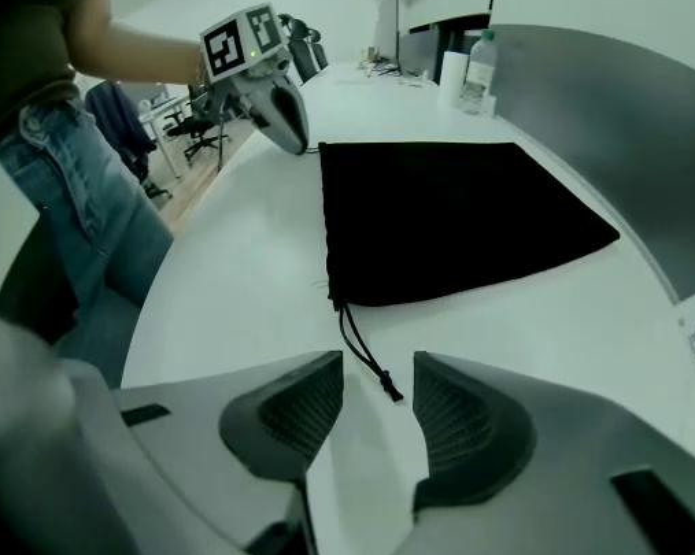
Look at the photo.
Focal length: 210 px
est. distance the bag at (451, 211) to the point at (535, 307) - 11.3cm
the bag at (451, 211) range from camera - 17.4cm
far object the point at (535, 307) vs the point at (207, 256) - the point at (207, 256)
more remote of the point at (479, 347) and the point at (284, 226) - the point at (284, 226)
